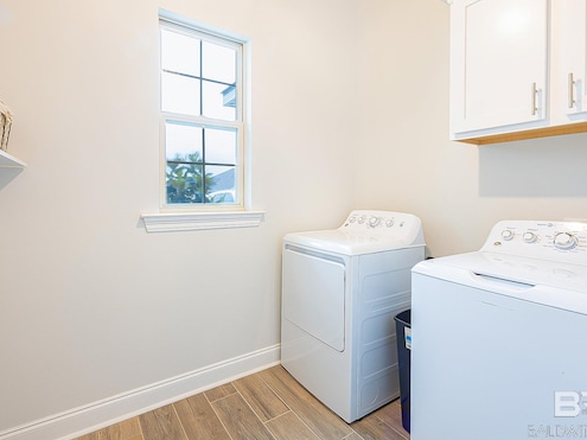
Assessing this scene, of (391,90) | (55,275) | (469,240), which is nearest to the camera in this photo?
(55,275)

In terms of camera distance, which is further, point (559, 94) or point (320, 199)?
point (320, 199)

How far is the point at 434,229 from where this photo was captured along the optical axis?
6.64 feet

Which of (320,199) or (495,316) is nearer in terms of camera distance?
(495,316)

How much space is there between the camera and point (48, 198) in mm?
1428

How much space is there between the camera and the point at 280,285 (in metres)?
2.19

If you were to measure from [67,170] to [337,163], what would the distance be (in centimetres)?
176

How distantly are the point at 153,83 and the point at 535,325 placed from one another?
1934 mm

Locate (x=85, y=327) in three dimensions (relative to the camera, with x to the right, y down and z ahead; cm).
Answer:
(-103, 54, 155)

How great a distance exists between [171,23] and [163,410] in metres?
2.21

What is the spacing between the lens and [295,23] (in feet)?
7.18

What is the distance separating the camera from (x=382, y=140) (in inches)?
92.3

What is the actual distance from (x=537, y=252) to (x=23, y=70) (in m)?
2.36

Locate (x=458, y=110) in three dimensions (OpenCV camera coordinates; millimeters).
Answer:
(814, -541, 1538)

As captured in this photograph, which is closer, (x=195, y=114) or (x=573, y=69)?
(x=573, y=69)

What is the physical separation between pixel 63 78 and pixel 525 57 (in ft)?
6.74

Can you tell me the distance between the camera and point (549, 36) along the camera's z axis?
125cm

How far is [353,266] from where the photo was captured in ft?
5.17

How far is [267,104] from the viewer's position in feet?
6.83

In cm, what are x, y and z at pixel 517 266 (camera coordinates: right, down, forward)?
(82, 17, 116)

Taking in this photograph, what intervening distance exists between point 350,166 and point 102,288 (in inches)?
75.3

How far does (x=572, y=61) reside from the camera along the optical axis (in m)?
1.19

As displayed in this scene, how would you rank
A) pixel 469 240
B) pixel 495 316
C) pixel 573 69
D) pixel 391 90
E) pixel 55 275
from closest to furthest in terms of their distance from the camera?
pixel 495 316
pixel 573 69
pixel 55 275
pixel 469 240
pixel 391 90
